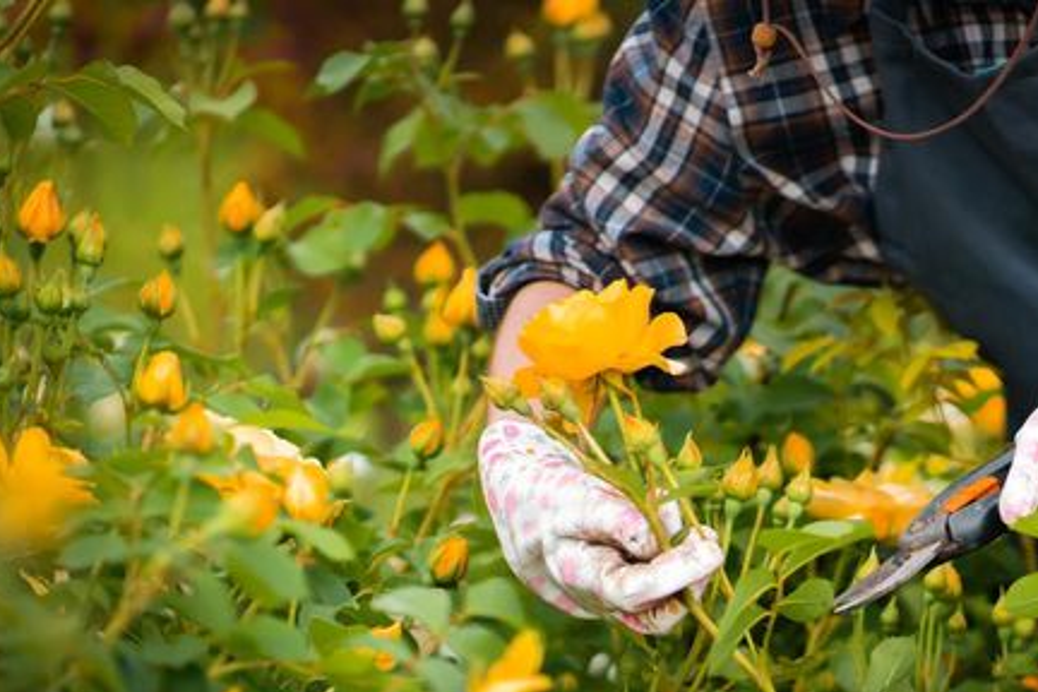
Estimate the camera's range to the pruning shears at (938, 532). Tell me briefly. Around 1.59 m.
